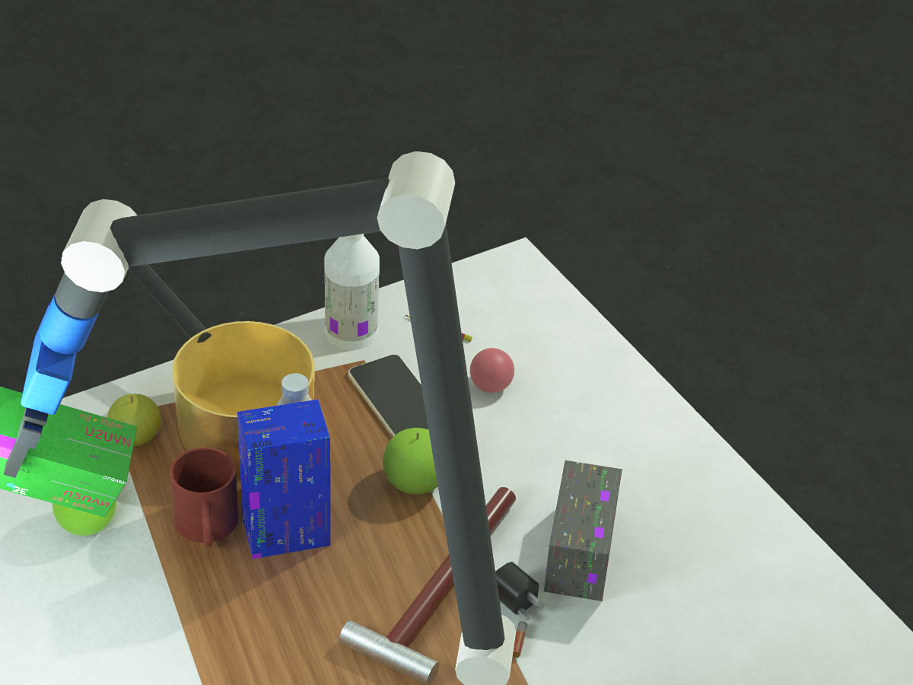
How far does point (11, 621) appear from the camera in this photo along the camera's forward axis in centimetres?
196.1

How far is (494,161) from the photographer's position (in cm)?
408.9

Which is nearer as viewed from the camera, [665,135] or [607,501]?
[607,501]

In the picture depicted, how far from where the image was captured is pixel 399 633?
193.8cm

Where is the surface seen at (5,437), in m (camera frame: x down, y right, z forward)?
(0.086, -0.410, 1.624)

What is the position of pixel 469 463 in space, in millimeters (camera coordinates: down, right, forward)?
(107, 11, 1581)

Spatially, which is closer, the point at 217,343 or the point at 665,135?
the point at 217,343

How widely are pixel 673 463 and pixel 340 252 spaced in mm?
489

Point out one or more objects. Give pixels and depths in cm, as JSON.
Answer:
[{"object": "pot", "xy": [225, 371], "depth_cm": 224.3}, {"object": "bottle", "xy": [351, 293], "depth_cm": 225.2}]

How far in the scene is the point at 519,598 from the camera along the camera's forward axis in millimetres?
1976

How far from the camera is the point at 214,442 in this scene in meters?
2.11

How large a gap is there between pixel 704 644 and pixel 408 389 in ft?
1.68

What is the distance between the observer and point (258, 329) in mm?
2207

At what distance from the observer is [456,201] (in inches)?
156.35

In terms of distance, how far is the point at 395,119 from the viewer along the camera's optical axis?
419.8cm

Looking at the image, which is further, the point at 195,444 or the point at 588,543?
the point at 195,444

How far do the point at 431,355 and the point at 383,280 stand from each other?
2270mm

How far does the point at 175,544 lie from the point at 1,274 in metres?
1.81
